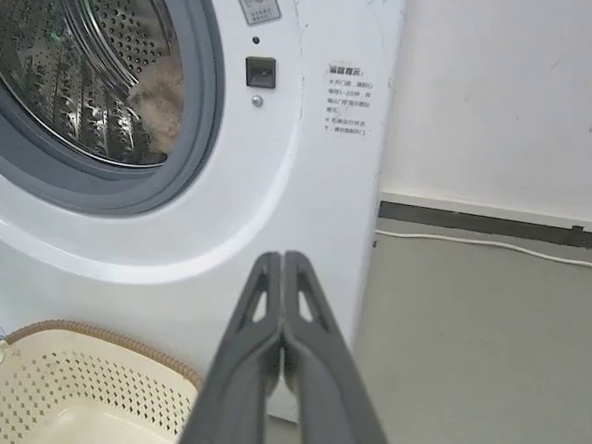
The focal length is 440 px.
farther from camera: pixel (x=473, y=217) than pixel (x=453, y=407)?
Answer: Yes
Farther one, pixel (x=309, y=204) or pixel (x=161, y=395)?
Answer: Pixel (x=161, y=395)
Pixel (x=98, y=317) — depth?
Answer: 0.540 m
Does pixel (x=539, y=321) sit beyond the 2 m mark from the camera?
Answer: No
Compute the norm of the vector from pixel (x=453, y=407) to pixel (x=98, y=317).
Answer: 0.513 m
